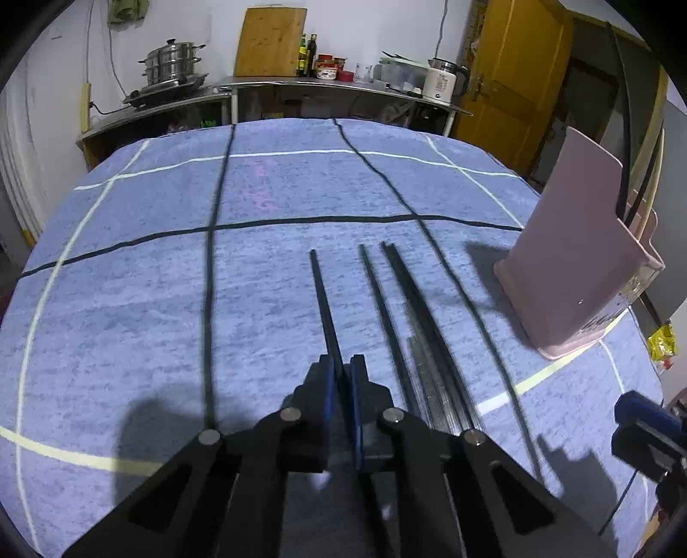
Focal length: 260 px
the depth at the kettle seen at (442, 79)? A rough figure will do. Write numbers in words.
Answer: Eight hundred twenty-five millimetres.
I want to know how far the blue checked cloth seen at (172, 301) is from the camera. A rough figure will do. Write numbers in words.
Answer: One hundred thirty-four millimetres.
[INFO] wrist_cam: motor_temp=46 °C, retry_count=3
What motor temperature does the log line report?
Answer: The log line reports a motor temperature of 46 °C.
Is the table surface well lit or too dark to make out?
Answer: Well lit
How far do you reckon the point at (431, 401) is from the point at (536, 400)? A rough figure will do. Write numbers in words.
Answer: Eighty millimetres.
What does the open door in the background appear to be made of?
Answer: The door appears to be made of wood.
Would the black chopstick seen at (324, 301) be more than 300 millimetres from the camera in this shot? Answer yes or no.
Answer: No.
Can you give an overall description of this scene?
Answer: A black gripper reaches over a table covered with a blue cloth marked with dark and pale lines, where several thin dark sticks lie side by side. A pink container holding more sticks stands on the right. Behind the table are a counter with cookware and bottles, and an open wooden door.
